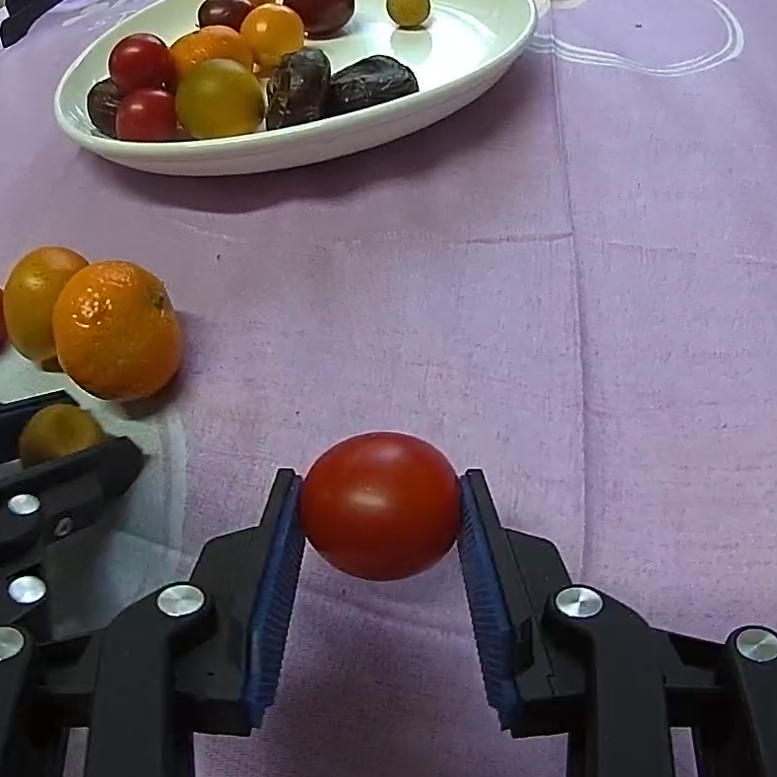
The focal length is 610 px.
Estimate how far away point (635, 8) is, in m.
0.308
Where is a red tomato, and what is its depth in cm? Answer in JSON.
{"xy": [381, 506], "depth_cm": 10.6}
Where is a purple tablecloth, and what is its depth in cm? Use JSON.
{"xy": [724, 354], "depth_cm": 16.3}
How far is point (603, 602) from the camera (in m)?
0.077
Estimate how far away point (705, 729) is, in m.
0.063
